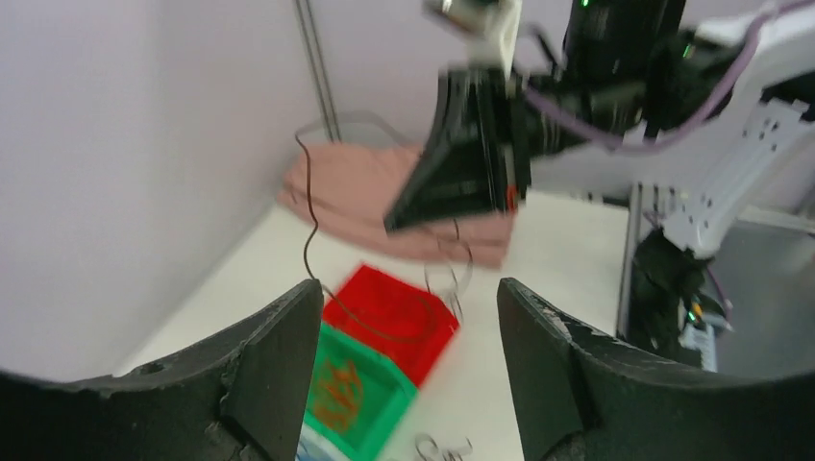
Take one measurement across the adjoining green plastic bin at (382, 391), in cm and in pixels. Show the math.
True size ≈ 11.8 cm
Edge pixels: (322, 435), (374, 351)
Size in pixels = √((374 − 322)² + (435 − 351)²) = 99 px
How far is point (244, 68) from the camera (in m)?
0.788
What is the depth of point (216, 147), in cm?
76.8
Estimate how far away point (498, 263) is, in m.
0.728
